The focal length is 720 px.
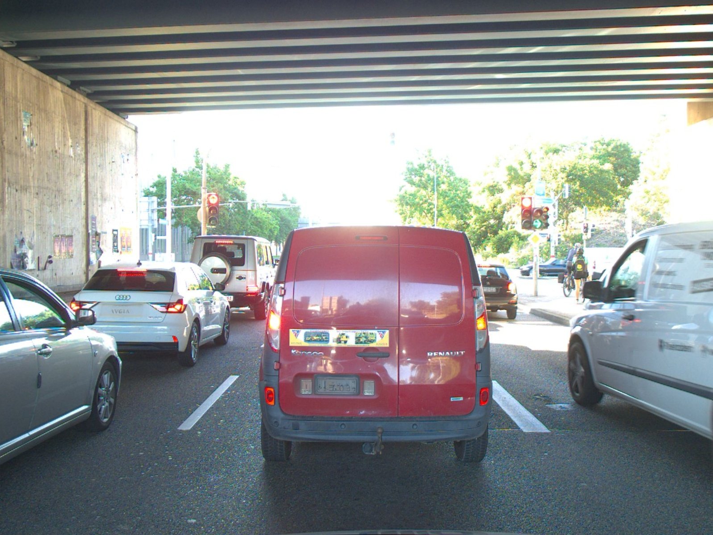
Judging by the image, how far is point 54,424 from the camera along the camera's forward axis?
17.7 ft

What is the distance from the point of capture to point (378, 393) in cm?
506

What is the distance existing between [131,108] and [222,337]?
891 centimetres

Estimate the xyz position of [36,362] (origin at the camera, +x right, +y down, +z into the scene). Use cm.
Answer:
(-218, 62, 497)

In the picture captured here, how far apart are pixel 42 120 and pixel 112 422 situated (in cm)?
956

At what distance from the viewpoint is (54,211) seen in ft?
48.2

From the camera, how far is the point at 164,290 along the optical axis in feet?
32.4

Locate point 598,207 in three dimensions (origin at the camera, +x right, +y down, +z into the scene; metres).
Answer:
(24.90, -5.93, 73.25)

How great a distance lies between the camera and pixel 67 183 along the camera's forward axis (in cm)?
1538

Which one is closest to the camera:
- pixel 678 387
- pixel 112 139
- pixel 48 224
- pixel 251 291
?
pixel 678 387

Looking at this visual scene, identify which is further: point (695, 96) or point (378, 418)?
point (695, 96)

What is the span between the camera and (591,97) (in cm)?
1815

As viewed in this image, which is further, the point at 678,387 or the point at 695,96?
the point at 695,96

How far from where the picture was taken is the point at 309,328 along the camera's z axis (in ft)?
16.8

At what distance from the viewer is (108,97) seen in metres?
17.8

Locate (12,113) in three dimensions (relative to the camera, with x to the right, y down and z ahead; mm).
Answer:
(-6135, -2624, 13012)

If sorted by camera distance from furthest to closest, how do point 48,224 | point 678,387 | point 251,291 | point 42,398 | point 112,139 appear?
point 112,139, point 251,291, point 48,224, point 678,387, point 42,398

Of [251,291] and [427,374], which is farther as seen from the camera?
[251,291]

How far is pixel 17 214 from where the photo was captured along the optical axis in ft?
43.2

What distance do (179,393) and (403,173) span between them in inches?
2715

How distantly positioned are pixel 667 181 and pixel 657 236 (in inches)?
519

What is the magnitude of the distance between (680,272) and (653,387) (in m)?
1.01

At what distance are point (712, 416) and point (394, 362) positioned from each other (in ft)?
7.82
